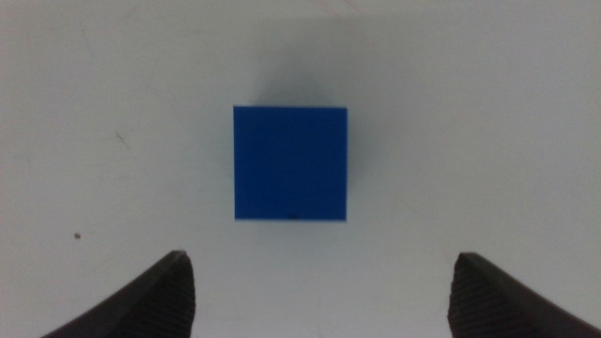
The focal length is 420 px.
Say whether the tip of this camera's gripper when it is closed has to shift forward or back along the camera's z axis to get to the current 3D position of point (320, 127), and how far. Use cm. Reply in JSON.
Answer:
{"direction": "forward", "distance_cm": 6.9}

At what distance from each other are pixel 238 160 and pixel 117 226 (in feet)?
0.338

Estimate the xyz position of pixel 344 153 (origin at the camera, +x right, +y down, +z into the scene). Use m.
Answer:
(0.022, -0.008, 0.188)

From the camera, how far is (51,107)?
242mm

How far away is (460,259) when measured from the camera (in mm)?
114

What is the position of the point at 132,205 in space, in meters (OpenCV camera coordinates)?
(-0.093, 0.020, 0.246)

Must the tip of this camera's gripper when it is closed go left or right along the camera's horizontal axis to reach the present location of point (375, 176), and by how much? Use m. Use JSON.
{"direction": "right", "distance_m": 0.039}

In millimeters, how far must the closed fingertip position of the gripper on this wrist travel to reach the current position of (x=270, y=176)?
79

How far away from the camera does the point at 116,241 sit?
24.8cm

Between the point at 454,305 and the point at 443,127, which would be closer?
the point at 454,305

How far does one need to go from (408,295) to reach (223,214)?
117 mm

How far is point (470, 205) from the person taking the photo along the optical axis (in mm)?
242

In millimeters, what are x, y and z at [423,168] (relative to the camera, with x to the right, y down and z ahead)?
(73, -1, 241)

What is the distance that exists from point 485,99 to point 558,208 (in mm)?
75

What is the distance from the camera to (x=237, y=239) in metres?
0.247

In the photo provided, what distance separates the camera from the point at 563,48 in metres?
0.234

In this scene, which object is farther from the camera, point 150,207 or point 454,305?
point 150,207

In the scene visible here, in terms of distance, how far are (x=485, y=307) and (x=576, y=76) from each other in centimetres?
19.5

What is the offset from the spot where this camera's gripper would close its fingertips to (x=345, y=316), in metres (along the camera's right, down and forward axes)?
(0.022, 0.053, 0.130)

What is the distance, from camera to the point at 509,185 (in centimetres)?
24.1

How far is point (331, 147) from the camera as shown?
0.188 meters

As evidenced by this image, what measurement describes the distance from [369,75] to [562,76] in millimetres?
106

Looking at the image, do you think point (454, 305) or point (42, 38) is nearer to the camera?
point (454, 305)

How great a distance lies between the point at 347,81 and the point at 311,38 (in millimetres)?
31

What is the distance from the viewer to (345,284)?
24.8cm
